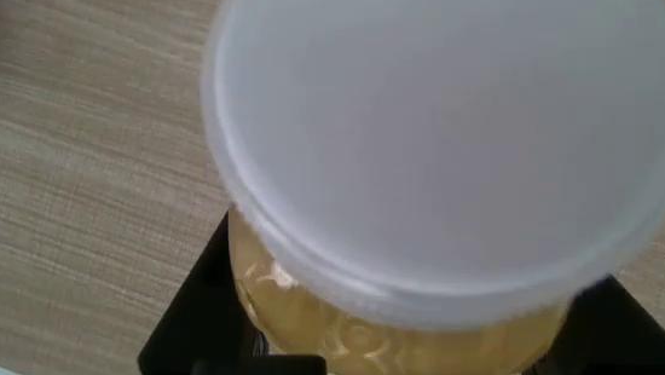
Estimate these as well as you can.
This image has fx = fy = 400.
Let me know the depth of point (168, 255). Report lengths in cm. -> 21.9cm
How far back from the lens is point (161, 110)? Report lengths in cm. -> 22.2cm
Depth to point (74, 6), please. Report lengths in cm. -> 23.1cm
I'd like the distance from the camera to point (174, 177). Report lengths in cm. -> 22.0cm
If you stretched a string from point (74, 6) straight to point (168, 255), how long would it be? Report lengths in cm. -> 15.5cm
